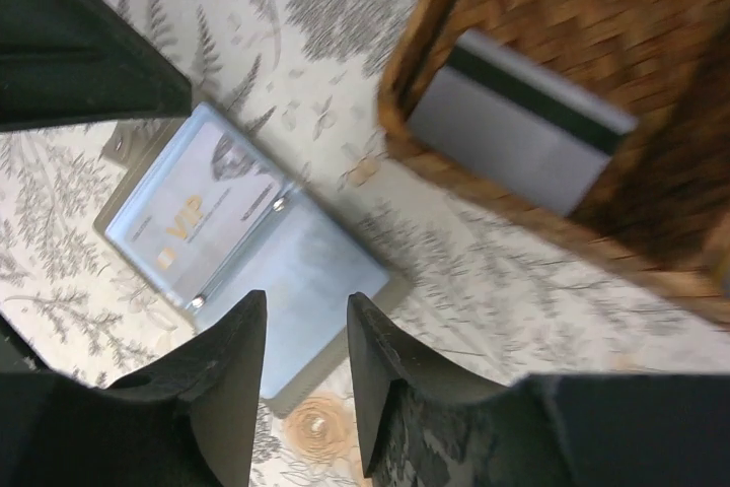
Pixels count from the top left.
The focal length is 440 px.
Suppose the image is mirrored across its horizontal midline. Is the pale credit card located at column 195, row 207 then left or right of centre? left
For someone facing the lens head-on, which arm, right or left, could reach the basket located at column 643, row 51 without crossing their body? left
Would packing the pale credit card located at column 195, row 207 away shrink the tally of items right of the gripper in the camera's view? no
